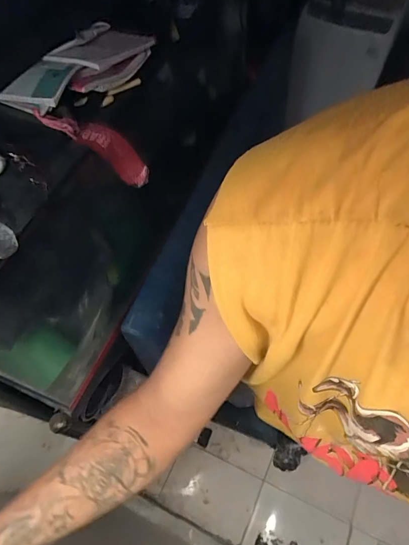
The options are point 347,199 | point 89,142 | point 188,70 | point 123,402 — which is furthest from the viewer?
point 188,70

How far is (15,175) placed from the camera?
0.572m

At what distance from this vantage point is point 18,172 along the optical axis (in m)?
0.570

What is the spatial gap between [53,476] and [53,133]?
471 millimetres

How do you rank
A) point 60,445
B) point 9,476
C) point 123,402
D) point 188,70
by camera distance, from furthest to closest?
point 60,445 → point 9,476 → point 188,70 → point 123,402

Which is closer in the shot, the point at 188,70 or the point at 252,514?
the point at 188,70

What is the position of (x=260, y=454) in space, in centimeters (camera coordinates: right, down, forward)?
(26.9, 87.3, 166.1)

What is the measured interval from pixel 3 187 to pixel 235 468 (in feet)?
5.106

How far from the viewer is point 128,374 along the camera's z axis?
1564mm

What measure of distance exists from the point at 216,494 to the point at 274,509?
275 mm

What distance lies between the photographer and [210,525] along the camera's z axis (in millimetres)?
1499

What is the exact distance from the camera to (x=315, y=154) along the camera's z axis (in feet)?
0.663

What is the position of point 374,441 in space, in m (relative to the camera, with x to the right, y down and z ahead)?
(0.128, 0.127, 0.258)

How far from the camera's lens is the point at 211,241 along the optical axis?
0.245 metres

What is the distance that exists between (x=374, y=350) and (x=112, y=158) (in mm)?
544

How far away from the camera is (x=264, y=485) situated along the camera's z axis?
1605mm

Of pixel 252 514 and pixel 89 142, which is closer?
pixel 89 142

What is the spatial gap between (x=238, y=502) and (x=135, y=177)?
1537 millimetres

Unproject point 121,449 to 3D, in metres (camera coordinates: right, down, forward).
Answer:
(-0.085, 0.181, 0.358)

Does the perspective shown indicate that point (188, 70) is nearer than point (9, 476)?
Yes

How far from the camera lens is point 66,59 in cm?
57.1

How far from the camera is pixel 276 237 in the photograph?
215 mm

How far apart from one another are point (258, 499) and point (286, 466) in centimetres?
46.0
